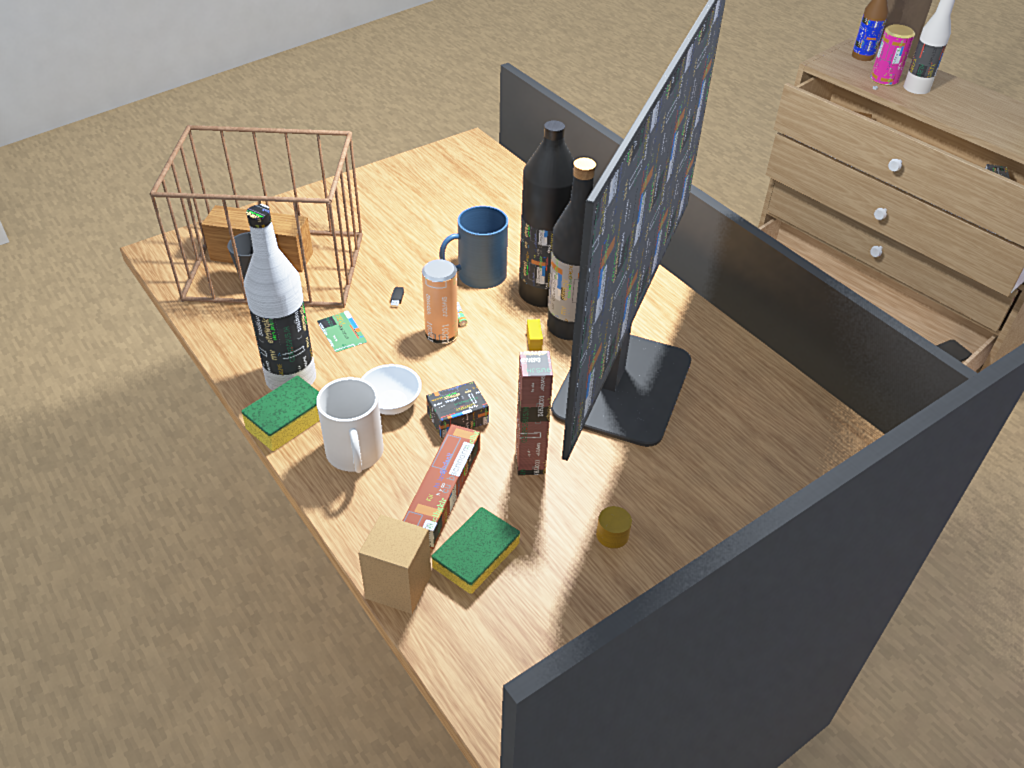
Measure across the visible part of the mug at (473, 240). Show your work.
Physical size ≈ 13.4 cm
Edges: (473, 207), (473, 287)
Size in pixels = 287 - 207 = 80 px
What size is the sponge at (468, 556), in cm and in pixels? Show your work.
Physical size ≈ 10.5 cm
Edges: (448, 578), (503, 520)
Size in pixels = sqrt((503 - 448)^2 + (578 - 520)^2) = 80 px
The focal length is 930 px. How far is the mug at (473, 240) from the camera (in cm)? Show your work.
Depth = focal length * physical size / size in pixels = 930 * 13.4 / 80 = 155.8 cm
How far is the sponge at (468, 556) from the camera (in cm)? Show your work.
Depth = focal length * physical size / size in pixels = 930 * 10.5 / 80 = 122.1 cm
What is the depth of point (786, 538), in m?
0.939
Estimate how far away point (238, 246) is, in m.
1.545
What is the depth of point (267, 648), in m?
1.892
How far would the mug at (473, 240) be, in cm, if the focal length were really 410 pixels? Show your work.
Depth = focal length * physical size / size in pixels = 410 * 13.4 / 80 = 68.7 cm
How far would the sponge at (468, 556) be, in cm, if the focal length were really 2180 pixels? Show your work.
Depth = focal length * physical size / size in pixels = 2180 * 10.5 / 80 = 286.1 cm
